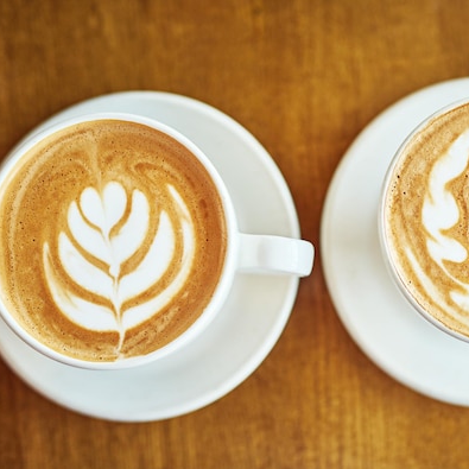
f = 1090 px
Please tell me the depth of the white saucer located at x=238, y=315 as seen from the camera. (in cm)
48.5 centimeters
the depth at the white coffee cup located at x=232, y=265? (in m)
0.450 meters
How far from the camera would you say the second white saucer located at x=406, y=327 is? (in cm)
48.6 centimeters
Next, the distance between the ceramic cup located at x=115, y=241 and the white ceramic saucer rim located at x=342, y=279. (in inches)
3.9 inches
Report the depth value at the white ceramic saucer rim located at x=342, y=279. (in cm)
48.5 centimeters
